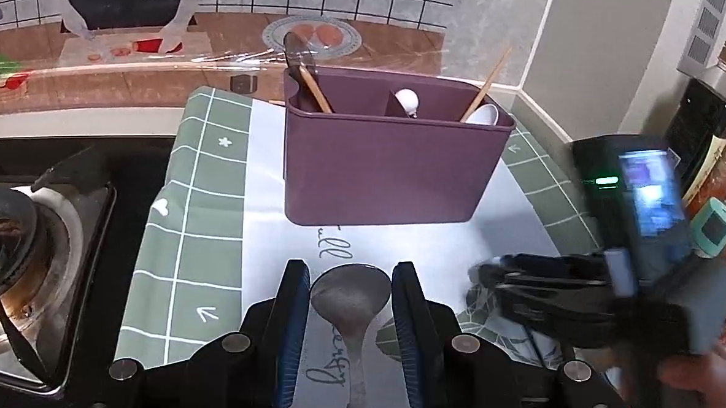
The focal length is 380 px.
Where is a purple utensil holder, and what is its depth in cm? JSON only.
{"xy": [388, 156], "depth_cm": 28.6}
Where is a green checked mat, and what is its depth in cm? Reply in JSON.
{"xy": [188, 224], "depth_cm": 28.7}
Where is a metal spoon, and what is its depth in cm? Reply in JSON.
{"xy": [351, 310], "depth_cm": 12.8}
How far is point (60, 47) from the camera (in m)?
0.358
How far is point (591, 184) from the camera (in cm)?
15.8
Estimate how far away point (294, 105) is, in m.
0.273
